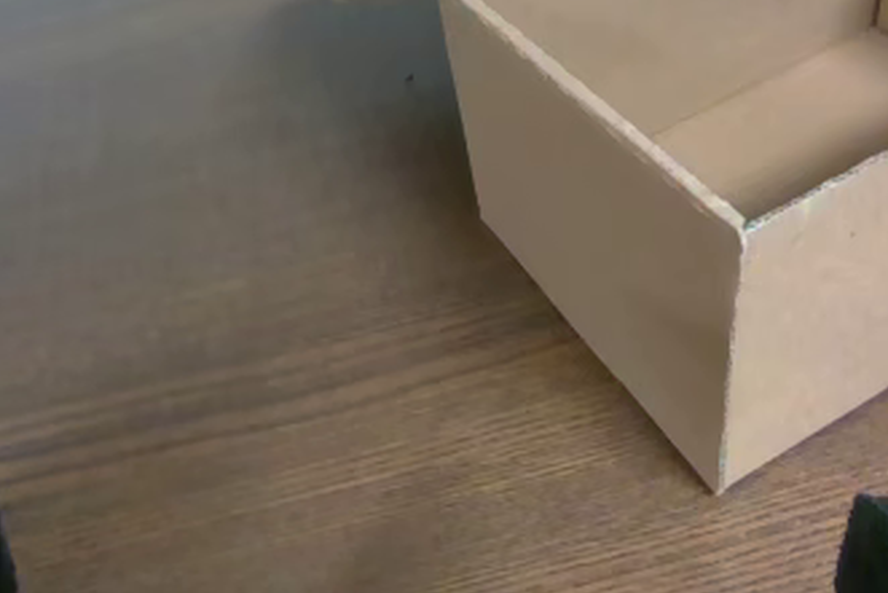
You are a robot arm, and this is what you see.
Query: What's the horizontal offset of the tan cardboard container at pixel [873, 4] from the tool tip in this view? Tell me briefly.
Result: 7.1 in to the right, approximately.
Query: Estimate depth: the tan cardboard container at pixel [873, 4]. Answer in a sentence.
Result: It's about 14.1 in away.
